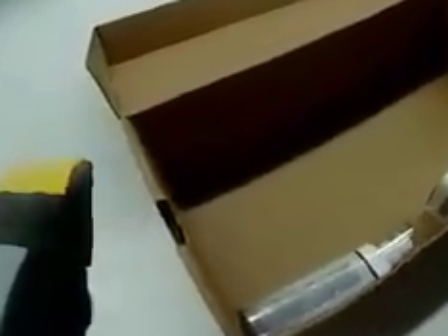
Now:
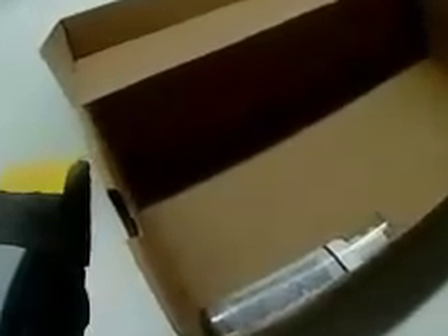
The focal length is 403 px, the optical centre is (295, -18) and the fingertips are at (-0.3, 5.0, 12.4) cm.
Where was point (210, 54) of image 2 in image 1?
[251, 68]
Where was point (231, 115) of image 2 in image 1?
[267, 124]
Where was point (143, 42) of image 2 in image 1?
[178, 50]
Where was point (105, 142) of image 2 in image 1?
[147, 151]
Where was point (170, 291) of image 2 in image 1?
[216, 295]
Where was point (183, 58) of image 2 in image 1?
[225, 72]
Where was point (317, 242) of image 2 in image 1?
[349, 246]
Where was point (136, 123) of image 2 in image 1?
[176, 132]
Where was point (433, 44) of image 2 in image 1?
out of view
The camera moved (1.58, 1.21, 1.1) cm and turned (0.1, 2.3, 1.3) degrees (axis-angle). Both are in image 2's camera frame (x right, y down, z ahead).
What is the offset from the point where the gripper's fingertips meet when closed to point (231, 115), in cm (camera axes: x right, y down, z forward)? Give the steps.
Match in image 1: (267, 124)
Lens distortion: too large to triangulate
Estimated depth ~ 27.3 cm
Right of the camera ~ -4.5 cm
Down from the camera ~ 9.4 cm
From the fingertips = (right, down, depth) - fingertips = (-4.5, 9.4, 27.3) - (-0.3, 5.0, 12.4) = (-4.2, 4.4, 14.9) cm
Between the fingers? no
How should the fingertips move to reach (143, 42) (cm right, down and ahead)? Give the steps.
Match in image 1: (178, 50)
Lens distortion: too large to triangulate
Estimated depth ~ 32.9 cm
Right of the camera ~ -13.1 cm
Down from the camera ~ 5.2 cm
From the fingertips = (right, down, depth) - fingertips = (-13.1, 5.2, 32.9) - (-0.3, 5.0, 12.4) = (-12.8, 0.2, 20.5) cm
Between the fingers? no
